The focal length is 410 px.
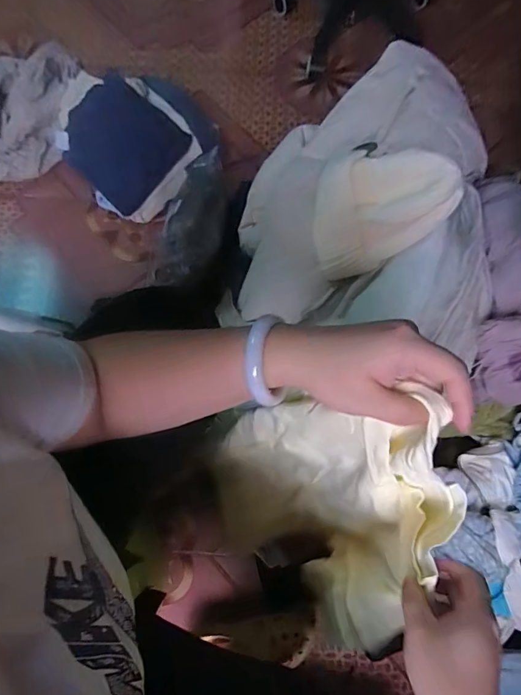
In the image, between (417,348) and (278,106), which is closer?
(417,348)

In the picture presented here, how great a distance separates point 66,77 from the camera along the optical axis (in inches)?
46.28

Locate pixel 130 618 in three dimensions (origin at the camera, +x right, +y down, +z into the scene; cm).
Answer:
(-11.6, 24.1, 32.0)

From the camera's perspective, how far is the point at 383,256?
0.716m

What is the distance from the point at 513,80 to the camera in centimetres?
125.9

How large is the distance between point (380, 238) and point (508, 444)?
435mm

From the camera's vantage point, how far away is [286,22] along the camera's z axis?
1.316 meters

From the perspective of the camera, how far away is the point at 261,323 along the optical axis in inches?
12.32

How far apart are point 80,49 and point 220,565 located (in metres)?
1.542

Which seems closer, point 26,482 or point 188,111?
point 26,482

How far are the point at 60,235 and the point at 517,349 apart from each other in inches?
39.53

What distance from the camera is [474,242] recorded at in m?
0.734

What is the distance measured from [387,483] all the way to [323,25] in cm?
131.1

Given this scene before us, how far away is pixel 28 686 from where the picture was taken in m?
0.186

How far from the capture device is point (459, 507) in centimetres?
33.3

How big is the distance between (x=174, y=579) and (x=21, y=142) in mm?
1122

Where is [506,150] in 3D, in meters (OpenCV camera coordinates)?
(0.575, -0.441, 1.128)

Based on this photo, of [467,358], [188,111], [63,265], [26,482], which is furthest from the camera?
[188,111]

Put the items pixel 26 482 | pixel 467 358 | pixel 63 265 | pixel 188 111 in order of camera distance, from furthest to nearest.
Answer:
pixel 188 111, pixel 63 265, pixel 467 358, pixel 26 482

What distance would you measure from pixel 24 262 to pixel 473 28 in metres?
1.398

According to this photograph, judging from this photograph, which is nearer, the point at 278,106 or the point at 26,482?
the point at 26,482

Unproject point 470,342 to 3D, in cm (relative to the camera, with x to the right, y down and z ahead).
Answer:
(32.7, 0.2, 68.5)

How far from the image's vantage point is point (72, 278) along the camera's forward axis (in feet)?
3.356
